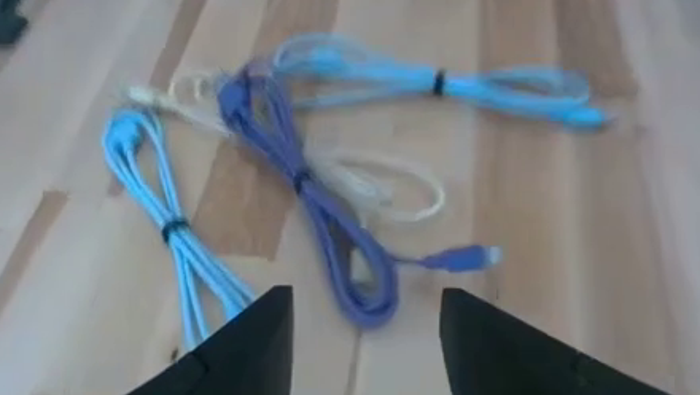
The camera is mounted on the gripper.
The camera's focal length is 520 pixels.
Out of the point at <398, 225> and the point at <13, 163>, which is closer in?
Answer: the point at <398, 225>
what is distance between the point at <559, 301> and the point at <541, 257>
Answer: 0.8 in
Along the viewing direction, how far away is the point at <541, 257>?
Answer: 9.0 in
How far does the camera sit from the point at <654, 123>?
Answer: 10.5 in
